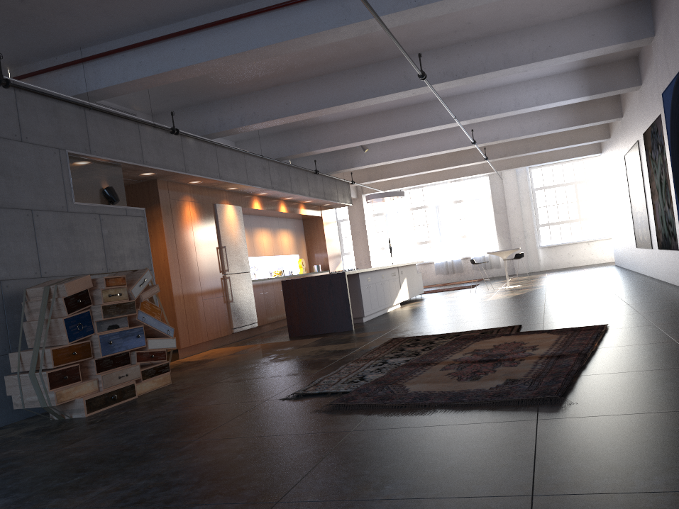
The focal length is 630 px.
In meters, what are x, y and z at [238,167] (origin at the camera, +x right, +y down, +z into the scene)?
(-1.75, -1.50, 10.99)

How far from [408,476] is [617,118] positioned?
1288cm

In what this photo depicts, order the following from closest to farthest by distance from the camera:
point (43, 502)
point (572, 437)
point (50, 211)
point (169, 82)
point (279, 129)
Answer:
1. point (572, 437)
2. point (43, 502)
3. point (50, 211)
4. point (169, 82)
5. point (279, 129)

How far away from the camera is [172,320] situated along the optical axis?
373 inches

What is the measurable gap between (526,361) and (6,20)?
239 inches

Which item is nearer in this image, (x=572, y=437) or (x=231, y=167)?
(x=572, y=437)

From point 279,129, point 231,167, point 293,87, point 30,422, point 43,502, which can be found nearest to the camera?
point 43,502

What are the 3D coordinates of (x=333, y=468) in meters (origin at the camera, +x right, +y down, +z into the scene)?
(-0.03, 1.08, 3.13)

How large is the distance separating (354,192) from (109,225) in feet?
46.1

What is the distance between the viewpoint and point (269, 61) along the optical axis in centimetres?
875

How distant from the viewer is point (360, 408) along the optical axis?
172 inches

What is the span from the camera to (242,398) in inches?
216

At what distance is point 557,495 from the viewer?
237 cm

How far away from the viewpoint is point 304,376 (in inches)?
242

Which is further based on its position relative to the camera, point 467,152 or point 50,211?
point 467,152

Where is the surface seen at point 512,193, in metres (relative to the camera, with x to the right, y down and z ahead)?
(6.22, -2.18, 22.44)

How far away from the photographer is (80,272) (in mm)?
7024

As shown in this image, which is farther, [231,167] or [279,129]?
[279,129]

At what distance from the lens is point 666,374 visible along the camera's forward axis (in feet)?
13.4

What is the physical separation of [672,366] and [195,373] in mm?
5295

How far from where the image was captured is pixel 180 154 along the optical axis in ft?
30.5

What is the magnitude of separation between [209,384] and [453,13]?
5327mm

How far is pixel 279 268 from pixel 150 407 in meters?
9.53
